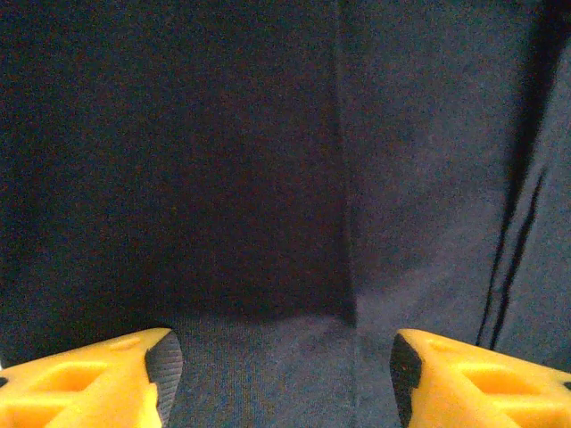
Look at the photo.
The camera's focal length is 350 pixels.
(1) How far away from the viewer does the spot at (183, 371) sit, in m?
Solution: about 0.092m
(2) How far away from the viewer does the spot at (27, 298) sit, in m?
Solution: about 0.077m
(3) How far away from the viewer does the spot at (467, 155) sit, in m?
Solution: about 0.119m
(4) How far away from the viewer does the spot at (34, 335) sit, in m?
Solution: about 0.079m
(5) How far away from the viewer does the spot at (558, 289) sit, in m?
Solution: about 0.158m
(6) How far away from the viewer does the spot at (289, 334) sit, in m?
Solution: about 0.106m
